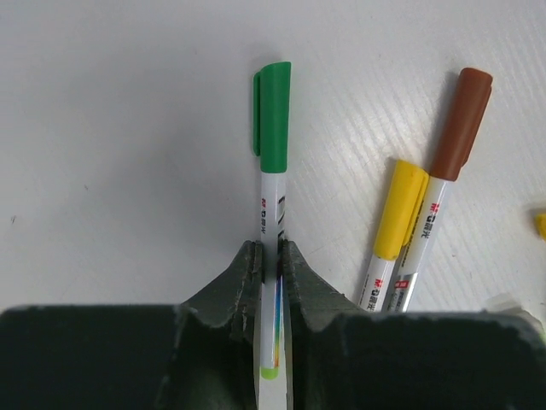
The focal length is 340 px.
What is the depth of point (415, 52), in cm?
12.9
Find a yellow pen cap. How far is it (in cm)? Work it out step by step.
Pixel: (410, 178)
Endpoints: (387, 259), (414, 165)
Size in the image = sqrt((414 - 387)**2 + (259 - 165)**2) = 98 px
Actual size ~ 4.0 cm
Distance from the camera = focal length * actual size / size in the image = 340 * 4.0 / 98 = 13.9 cm
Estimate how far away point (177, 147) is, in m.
0.14
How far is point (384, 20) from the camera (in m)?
0.13
